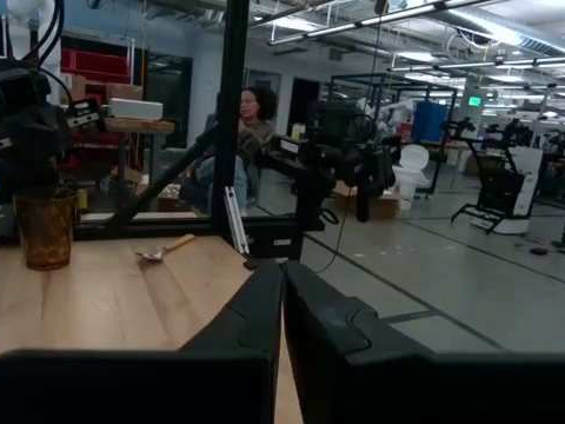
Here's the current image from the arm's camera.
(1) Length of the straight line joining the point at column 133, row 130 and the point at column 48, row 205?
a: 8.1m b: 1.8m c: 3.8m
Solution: b
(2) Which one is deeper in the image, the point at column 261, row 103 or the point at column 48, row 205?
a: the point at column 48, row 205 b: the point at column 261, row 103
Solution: b
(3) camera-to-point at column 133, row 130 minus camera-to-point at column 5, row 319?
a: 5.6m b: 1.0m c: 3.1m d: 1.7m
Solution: d
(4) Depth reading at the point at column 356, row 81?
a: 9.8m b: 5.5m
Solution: b
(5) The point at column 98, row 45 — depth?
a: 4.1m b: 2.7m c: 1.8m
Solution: a
